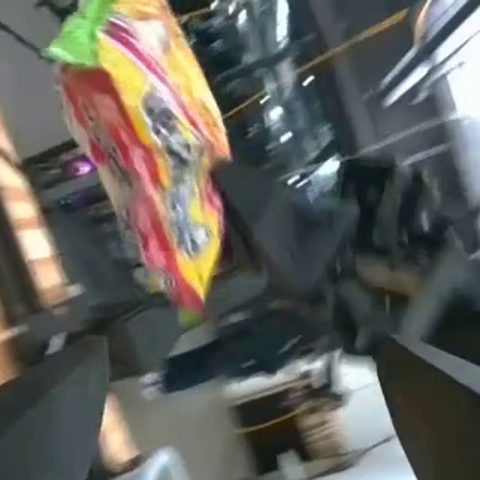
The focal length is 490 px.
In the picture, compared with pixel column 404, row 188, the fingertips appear lower.
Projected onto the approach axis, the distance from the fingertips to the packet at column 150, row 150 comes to 12.8 cm.
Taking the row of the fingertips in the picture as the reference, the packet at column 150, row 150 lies above it.
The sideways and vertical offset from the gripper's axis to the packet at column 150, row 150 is 3.7 cm to the left and 3.3 cm up.
